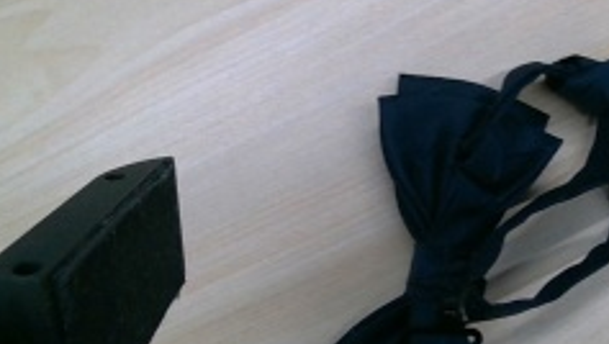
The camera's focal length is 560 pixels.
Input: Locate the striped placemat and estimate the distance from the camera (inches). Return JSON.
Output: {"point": null, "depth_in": null}
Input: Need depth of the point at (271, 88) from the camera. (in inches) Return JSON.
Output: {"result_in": 7.4}
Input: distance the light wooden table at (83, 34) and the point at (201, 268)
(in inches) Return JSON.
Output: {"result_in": 3.6}
